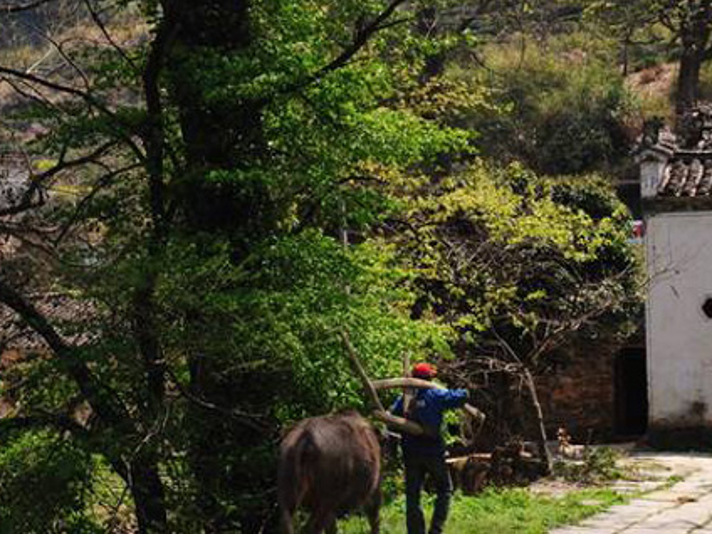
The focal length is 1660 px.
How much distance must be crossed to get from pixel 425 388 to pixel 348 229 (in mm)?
2471

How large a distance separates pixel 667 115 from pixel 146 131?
31.2 m

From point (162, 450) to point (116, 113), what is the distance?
9.58 feet

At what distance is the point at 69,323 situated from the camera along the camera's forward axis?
1287cm

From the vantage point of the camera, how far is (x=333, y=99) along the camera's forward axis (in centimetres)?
1341

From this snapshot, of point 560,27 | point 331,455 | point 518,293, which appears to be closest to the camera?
point 331,455

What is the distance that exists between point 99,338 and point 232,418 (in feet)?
4.32

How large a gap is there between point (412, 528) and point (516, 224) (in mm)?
7242

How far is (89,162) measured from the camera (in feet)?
46.0

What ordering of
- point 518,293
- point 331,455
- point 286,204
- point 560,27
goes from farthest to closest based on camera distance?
point 560,27 → point 518,293 → point 286,204 → point 331,455

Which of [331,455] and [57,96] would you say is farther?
[57,96]

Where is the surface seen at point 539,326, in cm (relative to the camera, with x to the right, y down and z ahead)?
(286, 93, 2588)

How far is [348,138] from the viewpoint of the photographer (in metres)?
13.7

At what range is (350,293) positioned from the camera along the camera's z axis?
13859 millimetres

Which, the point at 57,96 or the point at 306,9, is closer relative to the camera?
the point at 306,9

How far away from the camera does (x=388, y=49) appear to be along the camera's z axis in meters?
16.4

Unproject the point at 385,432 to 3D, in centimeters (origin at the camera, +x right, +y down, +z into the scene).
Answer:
(25, 140, 1402)

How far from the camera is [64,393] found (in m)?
13.0

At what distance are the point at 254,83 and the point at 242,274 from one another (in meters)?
1.53

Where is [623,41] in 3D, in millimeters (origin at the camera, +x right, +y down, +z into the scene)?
(6356, -5360, 39546)

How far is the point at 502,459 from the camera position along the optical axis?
20085 millimetres

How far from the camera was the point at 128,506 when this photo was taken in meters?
13.2

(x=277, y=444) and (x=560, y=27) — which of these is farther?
(x=560, y=27)
